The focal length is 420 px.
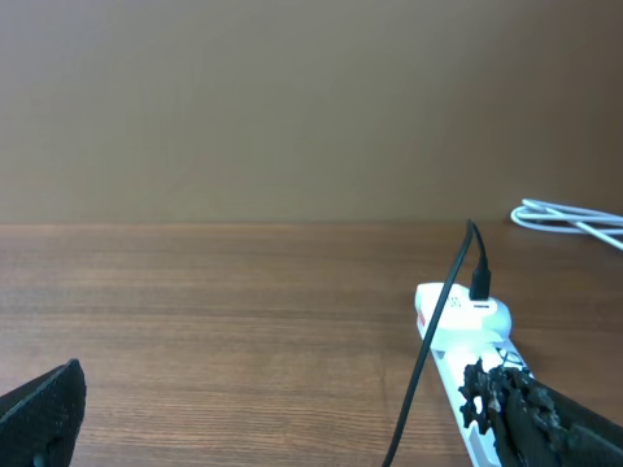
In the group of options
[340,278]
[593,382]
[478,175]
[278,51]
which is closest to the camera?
[593,382]

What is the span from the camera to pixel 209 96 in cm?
55.7

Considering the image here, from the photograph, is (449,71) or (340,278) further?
(449,71)

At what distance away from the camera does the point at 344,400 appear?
1.080 feet

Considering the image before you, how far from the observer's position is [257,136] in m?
0.583

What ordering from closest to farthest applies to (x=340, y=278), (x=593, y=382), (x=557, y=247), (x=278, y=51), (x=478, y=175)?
(x=593, y=382)
(x=340, y=278)
(x=278, y=51)
(x=557, y=247)
(x=478, y=175)

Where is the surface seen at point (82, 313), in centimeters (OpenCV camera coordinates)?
(-23.9, 8.3, 42.4)

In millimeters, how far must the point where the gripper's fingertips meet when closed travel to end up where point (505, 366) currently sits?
286

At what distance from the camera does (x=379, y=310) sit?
0.438 m

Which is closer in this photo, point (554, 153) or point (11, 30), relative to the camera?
point (11, 30)

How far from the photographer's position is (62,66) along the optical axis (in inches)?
20.99

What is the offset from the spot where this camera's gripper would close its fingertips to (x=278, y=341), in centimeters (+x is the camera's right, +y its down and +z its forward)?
(-2.6, 6.6, 29.5)

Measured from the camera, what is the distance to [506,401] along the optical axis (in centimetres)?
9.0

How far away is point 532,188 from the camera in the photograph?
63.0 cm

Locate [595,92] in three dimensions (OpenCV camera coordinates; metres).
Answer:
(0.374, -0.186, 0.573)

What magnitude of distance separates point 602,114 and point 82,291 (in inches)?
27.56

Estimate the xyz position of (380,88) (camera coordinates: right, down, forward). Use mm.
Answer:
(91, -191, 561)

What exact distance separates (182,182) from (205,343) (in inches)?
11.75

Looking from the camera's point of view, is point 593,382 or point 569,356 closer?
point 593,382

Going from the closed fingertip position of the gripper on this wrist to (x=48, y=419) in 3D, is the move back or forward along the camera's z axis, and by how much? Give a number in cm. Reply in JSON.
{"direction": "back", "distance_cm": 1.7}

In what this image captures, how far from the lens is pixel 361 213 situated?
639 mm

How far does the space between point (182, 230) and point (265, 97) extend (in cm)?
22.4

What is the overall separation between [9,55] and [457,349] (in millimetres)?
632

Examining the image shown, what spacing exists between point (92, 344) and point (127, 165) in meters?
0.301

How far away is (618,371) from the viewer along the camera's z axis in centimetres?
36.4

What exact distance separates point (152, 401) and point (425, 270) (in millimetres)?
334

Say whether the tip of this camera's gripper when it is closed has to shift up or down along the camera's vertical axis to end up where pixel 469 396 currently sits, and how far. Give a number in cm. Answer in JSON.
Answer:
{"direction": "down", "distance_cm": 8.1}
